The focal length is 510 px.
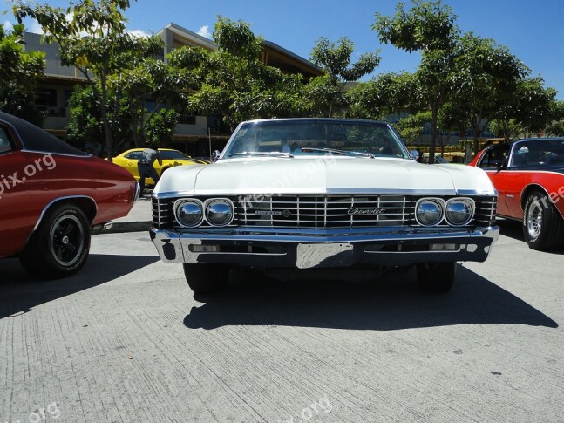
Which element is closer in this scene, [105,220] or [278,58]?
[105,220]

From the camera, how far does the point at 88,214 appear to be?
520 cm

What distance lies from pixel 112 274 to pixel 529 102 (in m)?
26.7

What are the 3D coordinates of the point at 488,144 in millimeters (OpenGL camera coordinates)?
(3810, 1239, -9150)

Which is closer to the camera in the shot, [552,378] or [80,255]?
[552,378]

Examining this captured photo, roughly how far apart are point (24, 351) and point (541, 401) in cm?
274

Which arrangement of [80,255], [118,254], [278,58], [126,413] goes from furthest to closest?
[278,58] → [118,254] → [80,255] → [126,413]

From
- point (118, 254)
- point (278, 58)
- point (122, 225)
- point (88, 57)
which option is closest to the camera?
point (118, 254)

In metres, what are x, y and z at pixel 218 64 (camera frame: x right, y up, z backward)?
(-2.65, 6.17, -21.32)

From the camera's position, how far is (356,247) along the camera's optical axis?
124 inches

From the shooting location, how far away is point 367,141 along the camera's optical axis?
4.58 metres

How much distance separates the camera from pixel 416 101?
16.2 metres

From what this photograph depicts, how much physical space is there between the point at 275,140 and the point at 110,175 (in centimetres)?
197

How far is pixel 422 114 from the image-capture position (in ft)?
149

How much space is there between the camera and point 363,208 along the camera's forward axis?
3284 millimetres

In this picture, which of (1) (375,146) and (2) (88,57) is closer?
(1) (375,146)

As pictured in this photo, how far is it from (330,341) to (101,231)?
237 inches

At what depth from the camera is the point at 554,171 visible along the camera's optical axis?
6.02m

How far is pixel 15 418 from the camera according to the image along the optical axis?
7.18ft

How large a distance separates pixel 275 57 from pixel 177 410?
1531 inches

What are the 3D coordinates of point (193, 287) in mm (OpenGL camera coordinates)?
(-677, -585, -3943)

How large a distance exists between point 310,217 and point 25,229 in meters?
2.55

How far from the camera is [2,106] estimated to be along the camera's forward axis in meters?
28.3
